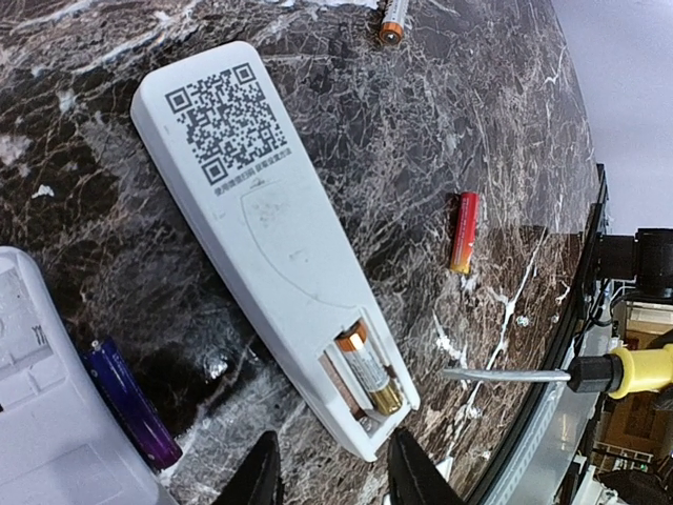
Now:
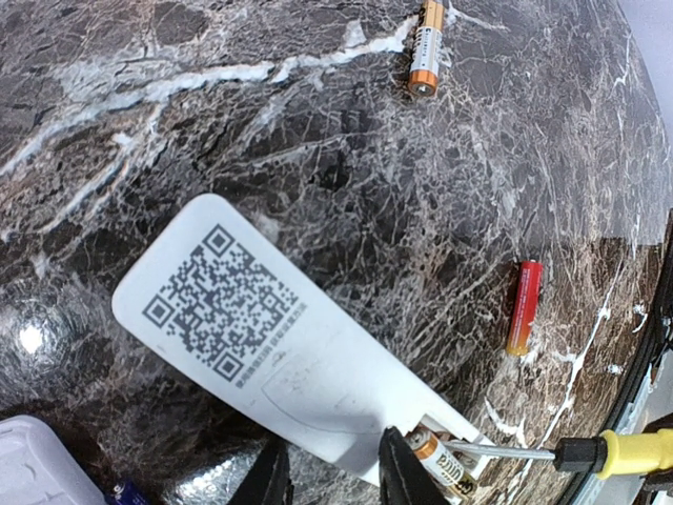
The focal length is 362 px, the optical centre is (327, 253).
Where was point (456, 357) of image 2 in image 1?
[409, 261]
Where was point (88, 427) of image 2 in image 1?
[74, 273]
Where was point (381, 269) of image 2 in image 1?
[351, 164]
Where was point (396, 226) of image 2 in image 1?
[364, 134]
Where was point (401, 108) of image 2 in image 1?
[372, 49]
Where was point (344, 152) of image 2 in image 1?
[329, 68]
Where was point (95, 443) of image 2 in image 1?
[77, 292]
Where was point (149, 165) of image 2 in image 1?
[181, 40]
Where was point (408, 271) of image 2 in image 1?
[372, 172]
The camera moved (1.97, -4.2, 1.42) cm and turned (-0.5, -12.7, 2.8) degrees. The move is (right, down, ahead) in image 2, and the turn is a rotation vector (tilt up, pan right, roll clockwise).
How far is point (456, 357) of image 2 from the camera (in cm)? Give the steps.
In image 1: (409, 261)
Lens distortion: too large to triangulate
Depth ≈ 13.5 cm
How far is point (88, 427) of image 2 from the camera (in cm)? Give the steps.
In image 1: (74, 273)
Lens distortion: too large to triangulate
Depth ≈ 7.8 cm
